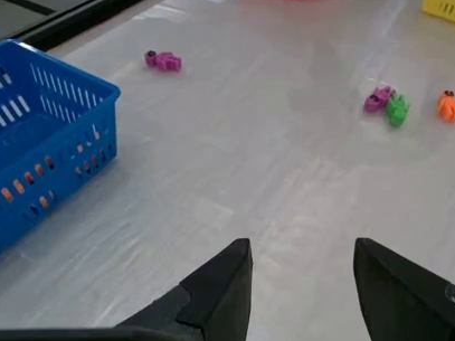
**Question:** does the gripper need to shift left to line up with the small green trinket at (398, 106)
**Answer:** no

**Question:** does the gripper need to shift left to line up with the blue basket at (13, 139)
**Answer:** yes

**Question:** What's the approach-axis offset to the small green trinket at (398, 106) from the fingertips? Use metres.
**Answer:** 0.216 metres from the fingertips.

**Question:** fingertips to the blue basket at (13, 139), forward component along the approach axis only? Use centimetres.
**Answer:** Still 15.4 centimetres.

